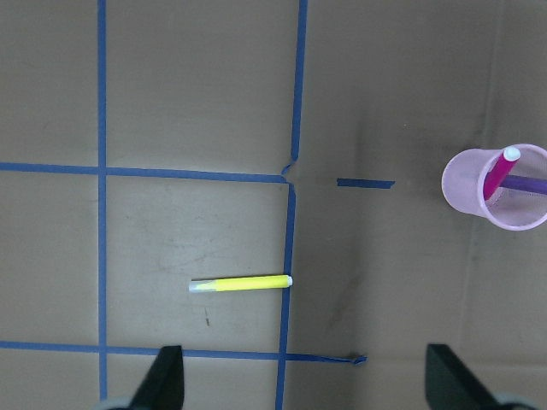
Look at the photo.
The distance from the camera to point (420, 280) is 522 mm.
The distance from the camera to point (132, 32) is 474 mm.
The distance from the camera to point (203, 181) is 499 mm.
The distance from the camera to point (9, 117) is 484 mm.
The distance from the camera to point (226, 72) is 482 mm.
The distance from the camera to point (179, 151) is 494 mm.
